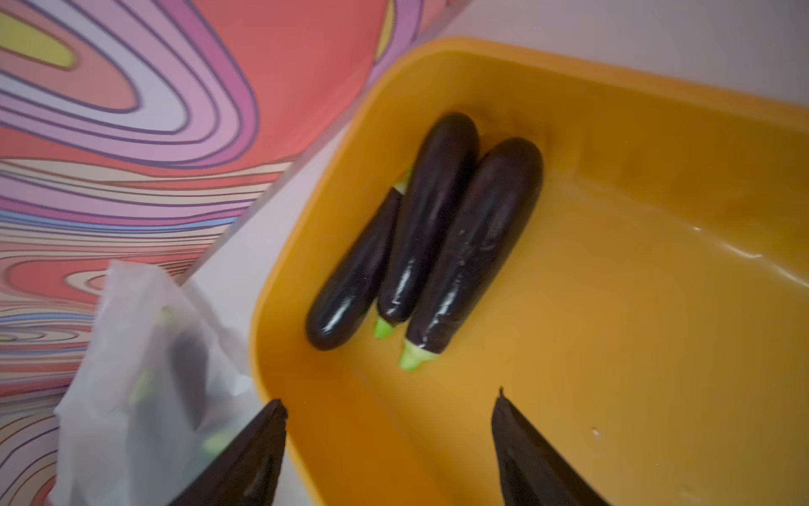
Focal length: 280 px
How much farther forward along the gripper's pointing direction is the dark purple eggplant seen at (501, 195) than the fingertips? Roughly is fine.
about 103 mm
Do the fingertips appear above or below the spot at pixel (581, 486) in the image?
above
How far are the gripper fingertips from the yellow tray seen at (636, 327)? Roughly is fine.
about 145 mm
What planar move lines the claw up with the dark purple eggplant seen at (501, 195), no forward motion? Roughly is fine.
65 mm right, then 40 mm up
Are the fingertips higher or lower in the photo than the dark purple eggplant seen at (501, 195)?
lower
